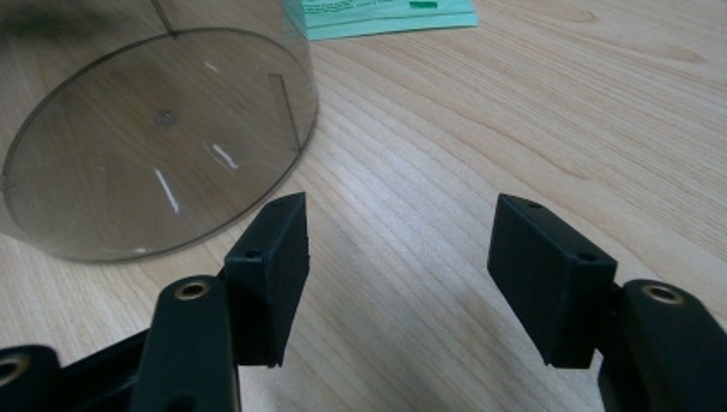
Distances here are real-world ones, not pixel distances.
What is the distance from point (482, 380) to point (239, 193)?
10.4cm

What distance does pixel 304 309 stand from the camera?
12.1 centimetres

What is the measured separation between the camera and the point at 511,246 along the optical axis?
0.087m

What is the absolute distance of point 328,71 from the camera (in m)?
0.184

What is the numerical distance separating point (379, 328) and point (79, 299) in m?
0.105

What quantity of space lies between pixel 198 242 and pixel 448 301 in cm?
9.2

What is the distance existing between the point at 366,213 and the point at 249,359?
0.078 metres

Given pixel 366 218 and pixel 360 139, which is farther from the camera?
pixel 360 139

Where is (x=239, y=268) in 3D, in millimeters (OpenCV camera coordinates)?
(-22, 11, 67)

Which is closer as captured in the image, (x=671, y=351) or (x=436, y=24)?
(x=671, y=351)

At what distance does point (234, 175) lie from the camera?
5.64 inches

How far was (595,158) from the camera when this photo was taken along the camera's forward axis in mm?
144

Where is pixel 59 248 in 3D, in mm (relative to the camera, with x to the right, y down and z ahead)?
(-111, 16, 136)

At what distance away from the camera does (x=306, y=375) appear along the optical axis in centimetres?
11.1

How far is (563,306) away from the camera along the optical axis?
7.0cm

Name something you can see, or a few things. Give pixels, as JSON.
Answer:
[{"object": "cylinder", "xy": [155, 129]}]

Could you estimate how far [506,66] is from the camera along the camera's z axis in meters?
0.176
